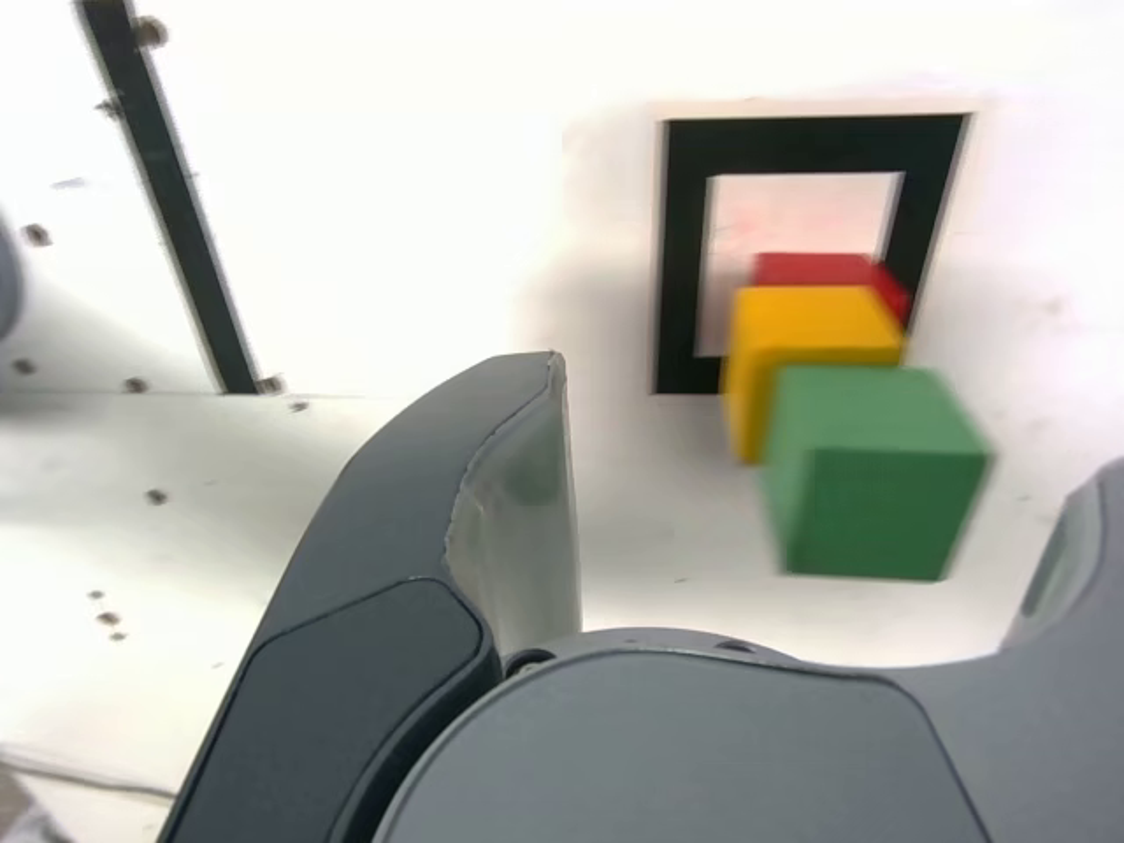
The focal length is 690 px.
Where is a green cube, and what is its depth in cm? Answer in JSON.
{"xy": [875, 457], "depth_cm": 14.8}
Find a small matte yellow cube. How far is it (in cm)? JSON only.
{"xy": [785, 325], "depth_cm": 19.0}
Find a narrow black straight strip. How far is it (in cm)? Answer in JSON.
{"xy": [118, 36], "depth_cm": 22.6}
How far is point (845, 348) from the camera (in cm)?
17.8
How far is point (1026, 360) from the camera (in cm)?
26.1
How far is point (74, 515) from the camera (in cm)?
35.6
